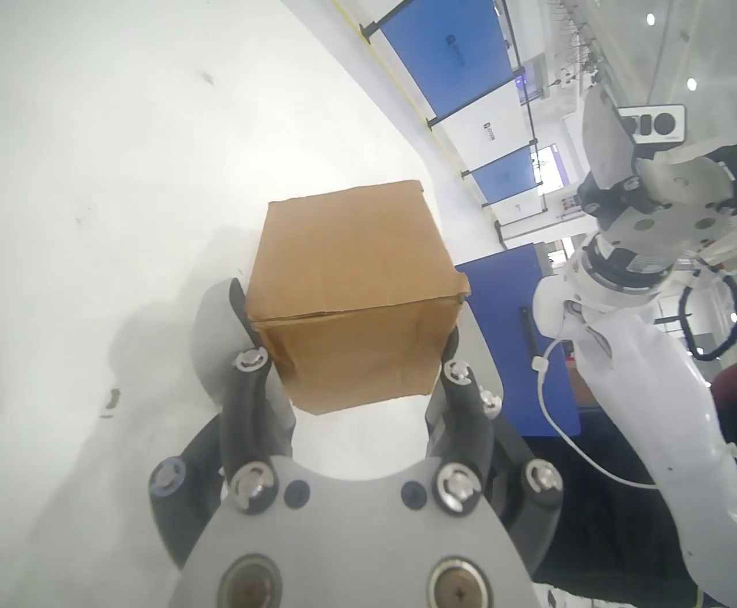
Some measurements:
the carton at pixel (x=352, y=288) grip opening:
7.5 cm.
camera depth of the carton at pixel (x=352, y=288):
9.7 cm.
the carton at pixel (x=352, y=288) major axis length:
10.8 cm.
